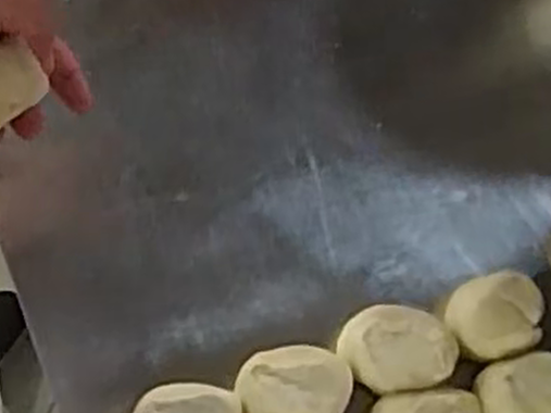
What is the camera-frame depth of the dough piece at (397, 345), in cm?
54.6
